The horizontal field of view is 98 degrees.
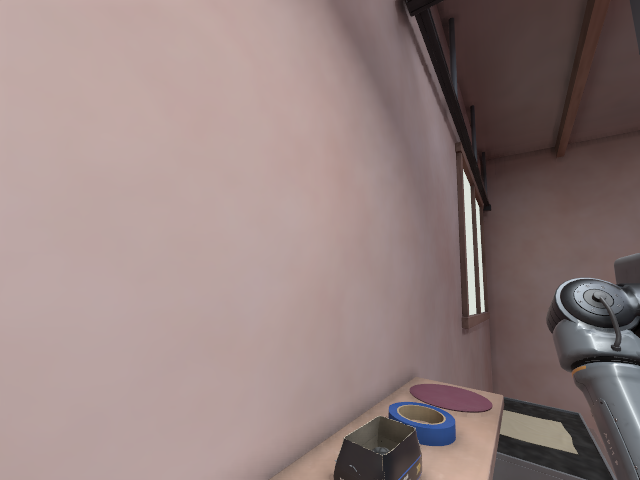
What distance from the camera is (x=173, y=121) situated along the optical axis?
276 mm

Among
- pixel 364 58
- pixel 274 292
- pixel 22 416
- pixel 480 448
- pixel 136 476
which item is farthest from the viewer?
pixel 364 58

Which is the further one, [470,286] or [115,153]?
[470,286]

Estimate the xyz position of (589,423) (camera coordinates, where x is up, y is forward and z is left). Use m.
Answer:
(-1.516, 2.319, -2.226)

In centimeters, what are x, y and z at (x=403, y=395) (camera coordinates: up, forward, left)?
(-36.9, 66.5, -19.8)

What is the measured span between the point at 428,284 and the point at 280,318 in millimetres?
782

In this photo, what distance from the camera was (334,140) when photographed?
531 millimetres

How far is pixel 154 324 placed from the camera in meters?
0.250

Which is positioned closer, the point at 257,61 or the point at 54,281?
the point at 54,281

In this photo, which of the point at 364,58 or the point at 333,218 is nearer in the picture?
the point at 333,218

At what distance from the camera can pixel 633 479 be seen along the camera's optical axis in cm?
32.7

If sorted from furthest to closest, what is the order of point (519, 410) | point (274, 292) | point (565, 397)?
point (565, 397)
point (519, 410)
point (274, 292)

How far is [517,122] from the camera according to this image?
8.045 feet

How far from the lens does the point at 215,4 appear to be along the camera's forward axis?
0.326 m

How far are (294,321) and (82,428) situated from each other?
24.3 cm

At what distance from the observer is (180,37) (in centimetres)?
28.8

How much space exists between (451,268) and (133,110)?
143.2 cm

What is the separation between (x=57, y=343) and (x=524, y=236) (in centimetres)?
342.8

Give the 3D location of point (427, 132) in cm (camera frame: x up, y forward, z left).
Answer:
(44.3, 115.6, -44.3)

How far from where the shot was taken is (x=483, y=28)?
1.625 meters

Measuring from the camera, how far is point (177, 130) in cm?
27.9

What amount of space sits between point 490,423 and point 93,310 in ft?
2.184

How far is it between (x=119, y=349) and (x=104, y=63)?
235 mm
